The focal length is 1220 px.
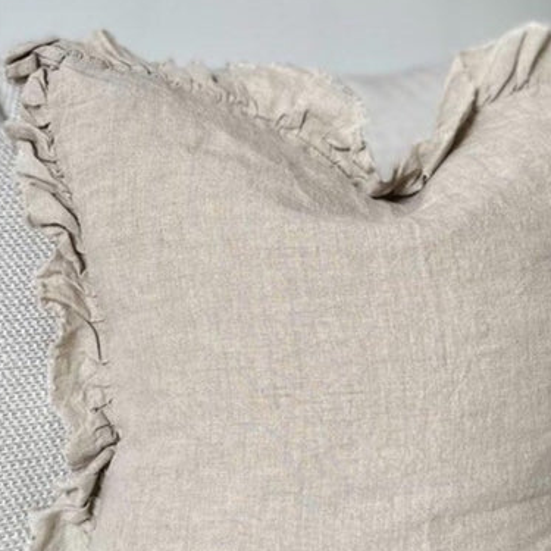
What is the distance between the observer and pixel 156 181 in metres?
0.70

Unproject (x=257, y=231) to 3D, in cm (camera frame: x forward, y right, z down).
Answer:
(69, -1, -2)

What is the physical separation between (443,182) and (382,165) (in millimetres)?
291

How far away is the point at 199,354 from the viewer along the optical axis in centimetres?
69

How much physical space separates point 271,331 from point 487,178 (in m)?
0.17

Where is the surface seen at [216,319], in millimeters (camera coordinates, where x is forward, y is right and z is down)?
(685, -33, 25)

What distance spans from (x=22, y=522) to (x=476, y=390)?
300 mm

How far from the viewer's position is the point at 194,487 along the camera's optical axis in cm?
68

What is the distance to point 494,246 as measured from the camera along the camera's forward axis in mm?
710

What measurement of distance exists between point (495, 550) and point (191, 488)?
17cm

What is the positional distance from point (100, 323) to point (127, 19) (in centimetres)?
73

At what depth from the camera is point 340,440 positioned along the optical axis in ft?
2.19

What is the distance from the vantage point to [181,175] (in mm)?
701

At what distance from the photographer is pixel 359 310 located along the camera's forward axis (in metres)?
0.68

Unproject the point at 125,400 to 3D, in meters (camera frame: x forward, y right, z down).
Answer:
(0.73, -0.09, 0.07)

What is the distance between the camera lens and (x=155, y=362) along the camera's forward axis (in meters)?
0.70

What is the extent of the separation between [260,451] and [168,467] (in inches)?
2.2

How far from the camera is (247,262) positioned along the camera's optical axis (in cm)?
69
